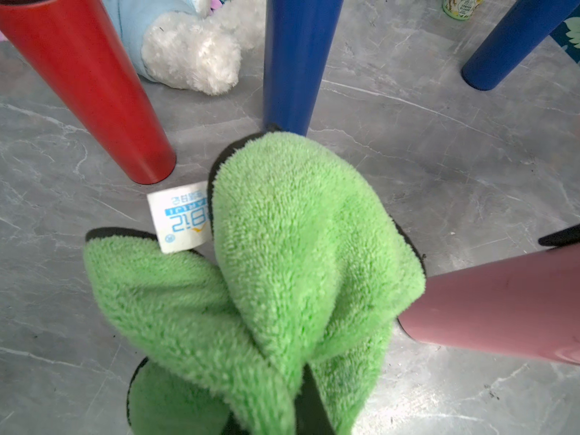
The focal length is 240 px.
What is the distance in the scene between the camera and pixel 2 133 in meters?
0.31

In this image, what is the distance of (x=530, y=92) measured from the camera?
460 mm

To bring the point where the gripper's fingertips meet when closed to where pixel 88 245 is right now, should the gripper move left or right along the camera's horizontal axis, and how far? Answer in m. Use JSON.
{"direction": "left", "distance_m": 0.076}

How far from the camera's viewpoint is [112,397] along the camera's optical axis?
22.3 centimetres

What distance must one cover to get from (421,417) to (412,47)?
54.7 centimetres

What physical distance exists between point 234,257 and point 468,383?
323mm

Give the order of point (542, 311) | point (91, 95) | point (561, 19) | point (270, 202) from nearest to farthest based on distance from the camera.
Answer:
point (270, 202), point (542, 311), point (91, 95), point (561, 19)

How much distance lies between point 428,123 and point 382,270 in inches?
15.73

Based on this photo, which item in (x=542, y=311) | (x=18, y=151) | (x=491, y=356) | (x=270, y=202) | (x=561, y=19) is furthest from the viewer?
(x=561, y=19)

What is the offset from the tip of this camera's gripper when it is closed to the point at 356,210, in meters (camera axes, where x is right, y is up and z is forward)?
(0.029, 0.054, 0.003)

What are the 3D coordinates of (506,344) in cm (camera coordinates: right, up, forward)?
(15.0, -8.3, 17.3)

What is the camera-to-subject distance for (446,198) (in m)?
0.35

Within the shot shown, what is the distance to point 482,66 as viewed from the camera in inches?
16.50

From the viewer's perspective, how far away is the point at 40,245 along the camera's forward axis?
26.4cm

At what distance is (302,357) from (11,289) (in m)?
0.35

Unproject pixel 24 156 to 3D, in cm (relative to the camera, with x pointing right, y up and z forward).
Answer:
(-33.9, 7.3, 30.0)

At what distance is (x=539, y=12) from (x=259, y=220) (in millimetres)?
507

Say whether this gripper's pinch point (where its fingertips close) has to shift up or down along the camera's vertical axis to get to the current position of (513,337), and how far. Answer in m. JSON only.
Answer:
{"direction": "down", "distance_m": 0.023}

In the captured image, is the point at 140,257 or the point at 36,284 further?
the point at 36,284

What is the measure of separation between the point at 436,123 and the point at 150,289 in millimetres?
461

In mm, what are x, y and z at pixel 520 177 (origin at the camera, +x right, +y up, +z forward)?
(350, 57, 382)

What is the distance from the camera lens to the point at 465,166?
37.8 centimetres

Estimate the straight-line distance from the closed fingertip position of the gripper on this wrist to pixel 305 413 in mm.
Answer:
39

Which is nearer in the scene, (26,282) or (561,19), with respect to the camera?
(26,282)

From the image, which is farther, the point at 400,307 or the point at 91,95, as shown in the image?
the point at 91,95

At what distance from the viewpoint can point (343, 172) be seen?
0.335ft

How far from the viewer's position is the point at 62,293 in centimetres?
25.0
